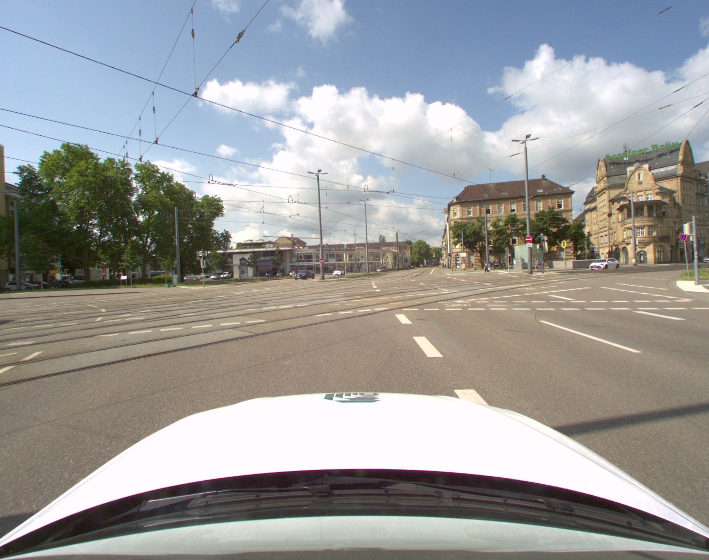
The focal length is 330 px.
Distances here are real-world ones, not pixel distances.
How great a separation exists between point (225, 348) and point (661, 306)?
41.8ft

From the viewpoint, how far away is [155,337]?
7490mm

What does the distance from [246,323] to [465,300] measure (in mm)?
8251

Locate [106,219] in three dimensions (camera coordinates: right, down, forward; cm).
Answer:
(-3328, -810, 4365)

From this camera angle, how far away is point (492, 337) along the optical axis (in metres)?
6.82

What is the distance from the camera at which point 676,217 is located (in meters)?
69.8

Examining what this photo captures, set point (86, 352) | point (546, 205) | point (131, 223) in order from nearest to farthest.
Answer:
point (86, 352) → point (131, 223) → point (546, 205)

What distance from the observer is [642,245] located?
6695 centimetres

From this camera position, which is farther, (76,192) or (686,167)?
(686,167)

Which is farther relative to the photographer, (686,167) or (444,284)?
(686,167)

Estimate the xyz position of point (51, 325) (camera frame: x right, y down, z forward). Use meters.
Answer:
(-9.40, 1.40, 10.15)

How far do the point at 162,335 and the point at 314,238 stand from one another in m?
35.5

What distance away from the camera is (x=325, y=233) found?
140 feet

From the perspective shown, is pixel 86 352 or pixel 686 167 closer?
pixel 86 352

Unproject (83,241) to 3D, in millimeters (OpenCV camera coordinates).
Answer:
(-36252, -5129, 43566)

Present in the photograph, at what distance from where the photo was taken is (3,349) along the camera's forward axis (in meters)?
6.93

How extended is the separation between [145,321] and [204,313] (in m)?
1.88

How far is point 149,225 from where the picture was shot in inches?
2166

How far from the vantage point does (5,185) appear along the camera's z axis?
53.3 metres

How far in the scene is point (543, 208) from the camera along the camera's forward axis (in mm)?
72535

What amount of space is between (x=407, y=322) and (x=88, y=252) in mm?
62398

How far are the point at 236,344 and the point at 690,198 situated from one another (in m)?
107

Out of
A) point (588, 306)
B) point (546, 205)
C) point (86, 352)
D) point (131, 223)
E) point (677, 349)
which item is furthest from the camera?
point (546, 205)
